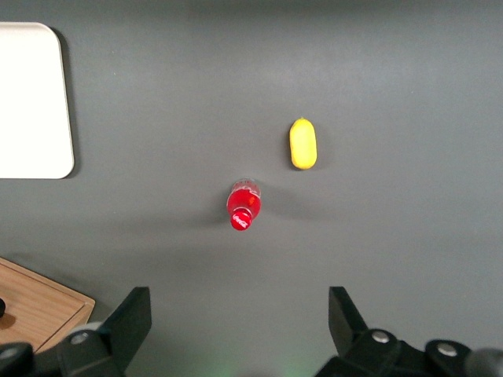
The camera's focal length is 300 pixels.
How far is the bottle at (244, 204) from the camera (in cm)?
45.5
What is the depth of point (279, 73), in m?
0.54
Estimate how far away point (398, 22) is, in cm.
51.8
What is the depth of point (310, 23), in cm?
51.9
